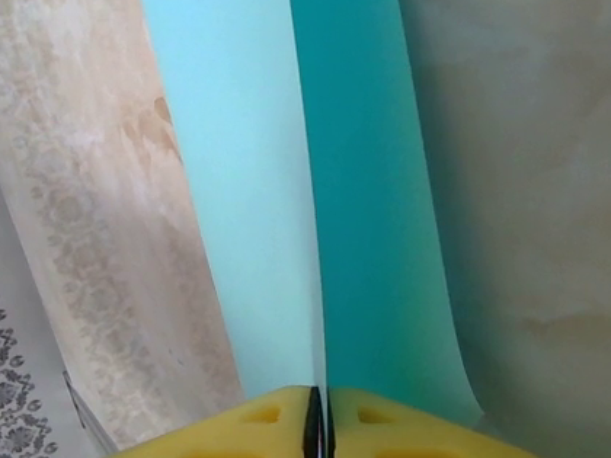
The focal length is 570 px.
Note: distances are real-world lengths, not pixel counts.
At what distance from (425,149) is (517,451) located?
0.143 feet

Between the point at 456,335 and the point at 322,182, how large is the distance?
32mm

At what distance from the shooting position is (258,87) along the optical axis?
105 millimetres

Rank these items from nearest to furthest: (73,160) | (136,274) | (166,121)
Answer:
(166,121) < (136,274) < (73,160)

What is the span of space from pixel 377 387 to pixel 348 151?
37mm

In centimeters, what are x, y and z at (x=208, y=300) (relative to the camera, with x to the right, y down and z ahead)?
(-3.2, 2.3, 19.2)

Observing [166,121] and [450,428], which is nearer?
[450,428]

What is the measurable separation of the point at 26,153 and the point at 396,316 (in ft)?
1.196

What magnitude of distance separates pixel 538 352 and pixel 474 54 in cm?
4.4

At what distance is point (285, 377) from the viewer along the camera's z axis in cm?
13.7

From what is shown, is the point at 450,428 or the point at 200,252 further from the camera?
the point at 200,252

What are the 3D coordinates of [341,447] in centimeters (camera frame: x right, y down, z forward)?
(0.4, 2.6, 7.1)

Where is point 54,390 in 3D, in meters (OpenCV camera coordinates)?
(-0.297, 0.191, 0.691)

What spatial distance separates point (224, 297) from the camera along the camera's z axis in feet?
0.510

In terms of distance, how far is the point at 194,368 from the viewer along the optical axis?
0.234 metres

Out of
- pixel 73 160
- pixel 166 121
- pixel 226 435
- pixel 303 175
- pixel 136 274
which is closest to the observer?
pixel 226 435

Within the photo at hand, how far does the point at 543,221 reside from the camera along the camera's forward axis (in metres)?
0.075

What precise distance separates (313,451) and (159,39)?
107mm

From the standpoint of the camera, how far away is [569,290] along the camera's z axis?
0.076 m

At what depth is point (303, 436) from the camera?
74 millimetres

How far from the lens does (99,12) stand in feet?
0.599

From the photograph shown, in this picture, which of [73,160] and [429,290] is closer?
[429,290]

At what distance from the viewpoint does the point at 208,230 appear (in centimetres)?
15.1
